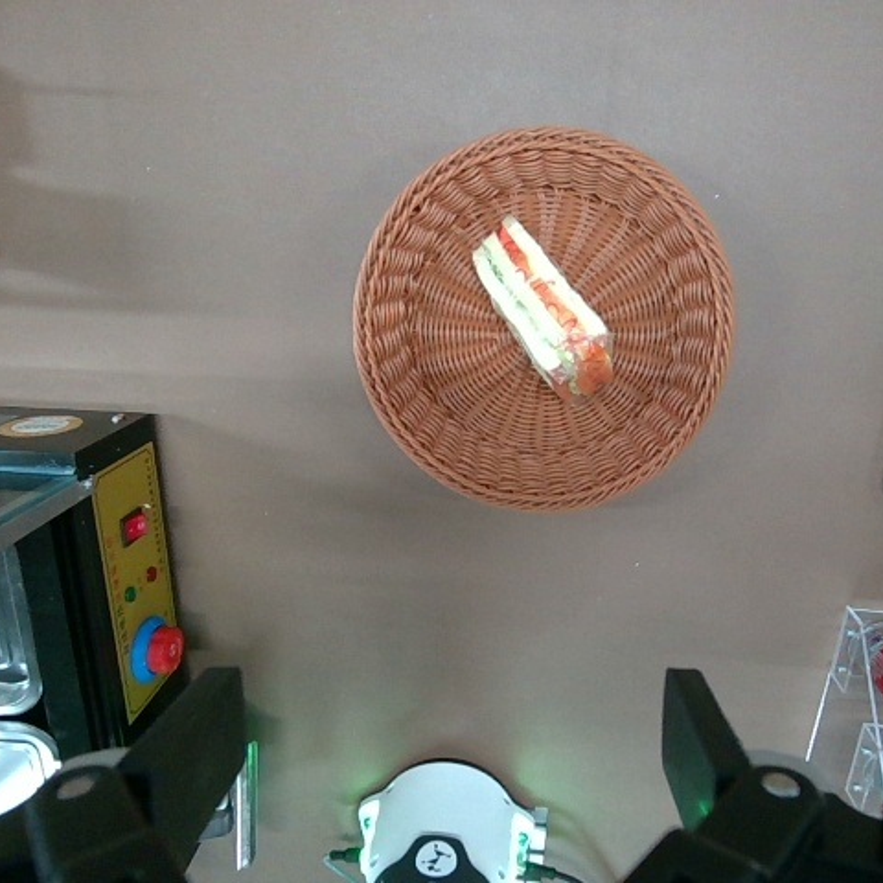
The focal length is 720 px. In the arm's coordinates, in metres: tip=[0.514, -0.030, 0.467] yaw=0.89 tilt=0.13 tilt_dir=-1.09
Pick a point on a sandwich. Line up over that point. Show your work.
Sandwich: pixel (545, 309)
Spot straight below the gripper: (522, 361)
Offset right in the picture ≈ 0.019 m
Offset up in the picture ≈ 0.050 m
Picture right, in the arm's axes = (cos(yaw), sin(yaw)) = (cos(0.89), sin(0.89)) = (0.629, 0.777)
Picture up, in the arm's axes = (-sin(yaw), cos(yaw)) = (-0.777, 0.629)
Move = offset right × picture right + offset up × picture up = 0.019 × (0.629, 0.777) + 0.050 × (-0.777, 0.629) = (-0.027, 0.046) m
Goal = tip + move = (0.514, -0.030) + (-0.027, 0.046) = (0.487, 0.016) m
Distance to move = √((-0.027)² + 0.046²) = 0.053 m
Lined up to begin with (within 0.02 m)? 0.053 ≥ 0.02, so no
